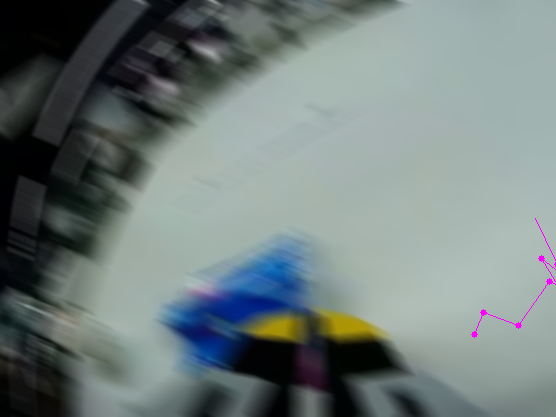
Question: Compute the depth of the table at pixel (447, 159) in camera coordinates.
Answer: 15.6 cm

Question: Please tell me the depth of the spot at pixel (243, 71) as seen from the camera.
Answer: 256.4 cm

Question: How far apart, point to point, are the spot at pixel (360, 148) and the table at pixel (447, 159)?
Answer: 8.7 cm

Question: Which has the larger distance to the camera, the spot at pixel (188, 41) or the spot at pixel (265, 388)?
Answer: the spot at pixel (188, 41)

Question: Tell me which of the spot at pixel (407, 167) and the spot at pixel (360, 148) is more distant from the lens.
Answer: the spot at pixel (360, 148)

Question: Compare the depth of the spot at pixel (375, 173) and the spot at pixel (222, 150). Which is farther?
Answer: the spot at pixel (222, 150)

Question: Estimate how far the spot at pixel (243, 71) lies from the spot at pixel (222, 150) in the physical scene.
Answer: 261.2 cm

